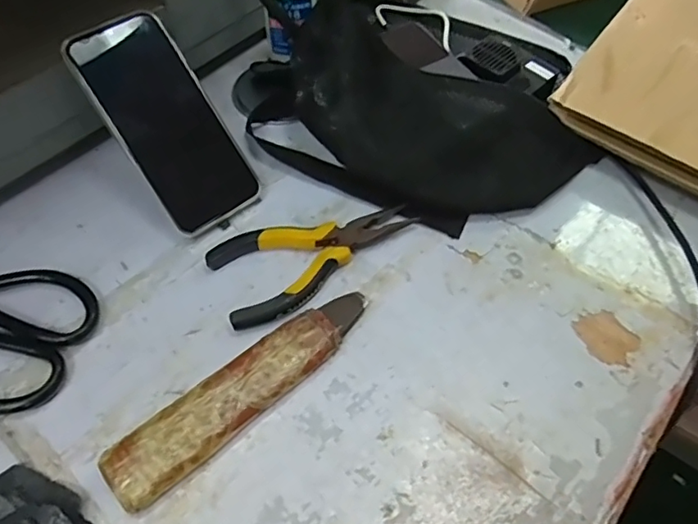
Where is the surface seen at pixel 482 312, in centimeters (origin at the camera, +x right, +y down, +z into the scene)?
(9.5, 3.5, 40.5)

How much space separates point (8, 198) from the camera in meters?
0.448

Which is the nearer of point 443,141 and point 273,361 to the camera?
point 273,361

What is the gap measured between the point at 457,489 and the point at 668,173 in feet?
0.992

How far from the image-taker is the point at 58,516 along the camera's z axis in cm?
31.0

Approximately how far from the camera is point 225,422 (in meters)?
0.342

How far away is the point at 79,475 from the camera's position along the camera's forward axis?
33.6 cm

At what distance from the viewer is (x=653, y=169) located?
456 mm

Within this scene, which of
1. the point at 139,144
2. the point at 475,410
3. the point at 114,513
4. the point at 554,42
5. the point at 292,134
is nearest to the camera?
the point at 114,513

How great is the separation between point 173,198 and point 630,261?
35.0 centimetres

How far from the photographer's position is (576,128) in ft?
1.543

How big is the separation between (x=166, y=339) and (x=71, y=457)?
8.9 cm

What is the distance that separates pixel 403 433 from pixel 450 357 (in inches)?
2.39

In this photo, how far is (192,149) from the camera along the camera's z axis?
1.407 ft

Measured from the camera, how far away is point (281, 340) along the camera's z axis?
1.214 feet

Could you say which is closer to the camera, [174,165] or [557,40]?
[174,165]

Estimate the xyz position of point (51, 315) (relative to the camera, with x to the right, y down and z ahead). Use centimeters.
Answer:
(-20.5, 3.6, 38.8)

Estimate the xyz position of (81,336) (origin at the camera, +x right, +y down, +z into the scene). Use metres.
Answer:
(-0.182, 0.050, 0.384)

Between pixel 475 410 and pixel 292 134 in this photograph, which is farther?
pixel 292 134

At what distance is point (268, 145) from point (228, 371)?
0.697ft

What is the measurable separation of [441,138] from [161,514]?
32.4 centimetres

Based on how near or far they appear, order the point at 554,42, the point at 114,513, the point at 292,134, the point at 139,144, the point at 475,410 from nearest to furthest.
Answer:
the point at 114,513, the point at 475,410, the point at 139,144, the point at 292,134, the point at 554,42

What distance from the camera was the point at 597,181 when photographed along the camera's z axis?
0.488 m
